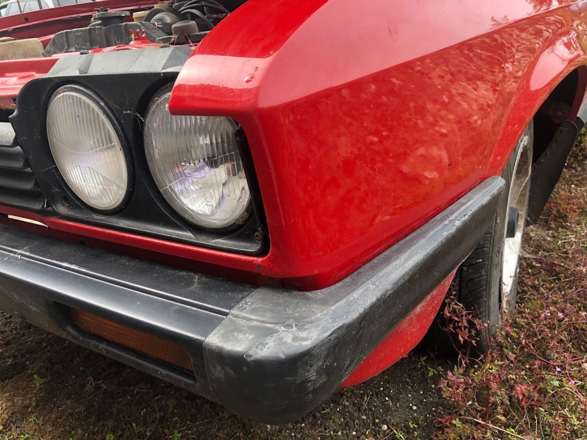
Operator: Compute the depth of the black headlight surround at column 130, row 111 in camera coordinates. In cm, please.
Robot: 72.6
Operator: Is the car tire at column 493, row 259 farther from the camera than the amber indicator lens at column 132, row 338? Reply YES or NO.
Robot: YES
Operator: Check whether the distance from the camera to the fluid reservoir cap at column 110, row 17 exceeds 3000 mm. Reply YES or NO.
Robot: NO
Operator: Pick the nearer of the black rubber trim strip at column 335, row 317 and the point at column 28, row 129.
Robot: black rubber trim strip at column 335, row 317
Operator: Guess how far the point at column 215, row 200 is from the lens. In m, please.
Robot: 0.715
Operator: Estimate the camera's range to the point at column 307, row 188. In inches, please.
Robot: 25.9
